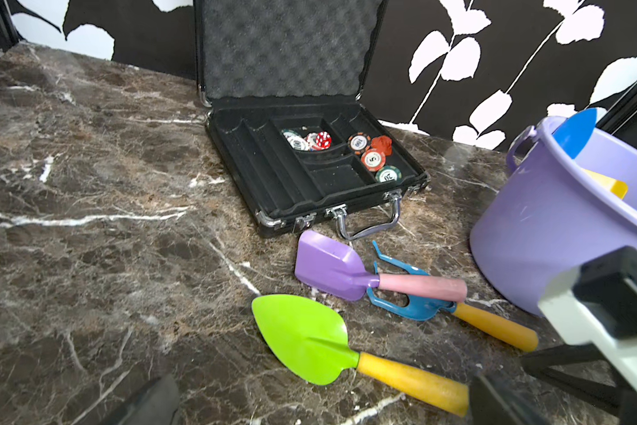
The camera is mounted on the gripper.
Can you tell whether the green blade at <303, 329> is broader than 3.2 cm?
yes
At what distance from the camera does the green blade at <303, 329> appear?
28.7 cm
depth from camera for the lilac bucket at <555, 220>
32.3 cm
